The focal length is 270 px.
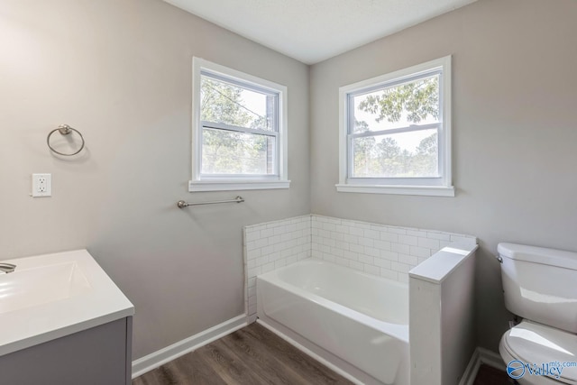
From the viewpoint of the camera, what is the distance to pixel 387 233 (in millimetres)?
2439

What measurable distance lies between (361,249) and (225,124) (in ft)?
5.56

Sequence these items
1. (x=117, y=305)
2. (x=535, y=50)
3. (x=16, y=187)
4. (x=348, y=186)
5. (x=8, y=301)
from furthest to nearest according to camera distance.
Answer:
(x=348, y=186)
(x=535, y=50)
(x=16, y=187)
(x=8, y=301)
(x=117, y=305)

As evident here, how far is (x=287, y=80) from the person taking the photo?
277cm

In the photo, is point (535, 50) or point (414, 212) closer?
point (535, 50)

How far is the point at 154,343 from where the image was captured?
1935 mm

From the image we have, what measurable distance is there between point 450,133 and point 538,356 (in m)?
1.43

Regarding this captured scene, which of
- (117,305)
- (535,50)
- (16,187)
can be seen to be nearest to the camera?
(117,305)

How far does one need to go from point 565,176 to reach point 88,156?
2870 millimetres

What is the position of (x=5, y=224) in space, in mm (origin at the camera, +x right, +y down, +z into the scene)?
(-1438, 161, 1391)

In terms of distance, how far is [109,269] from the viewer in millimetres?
1713

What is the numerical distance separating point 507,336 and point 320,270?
1612mm

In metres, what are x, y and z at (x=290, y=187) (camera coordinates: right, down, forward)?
(0.02, -0.06, 2.85)

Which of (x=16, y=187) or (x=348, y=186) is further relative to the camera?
(x=348, y=186)

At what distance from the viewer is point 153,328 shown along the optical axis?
75.8 inches

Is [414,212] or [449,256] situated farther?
[414,212]

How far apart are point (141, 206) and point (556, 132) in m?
2.68

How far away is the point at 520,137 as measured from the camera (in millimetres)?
1788

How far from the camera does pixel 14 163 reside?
1.41 m

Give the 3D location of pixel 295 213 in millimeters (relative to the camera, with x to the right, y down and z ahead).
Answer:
(72, 221, 2910)

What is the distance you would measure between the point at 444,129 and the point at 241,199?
1.72 m

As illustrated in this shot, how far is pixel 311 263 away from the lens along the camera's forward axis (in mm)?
2861

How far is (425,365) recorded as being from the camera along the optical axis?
1395 millimetres
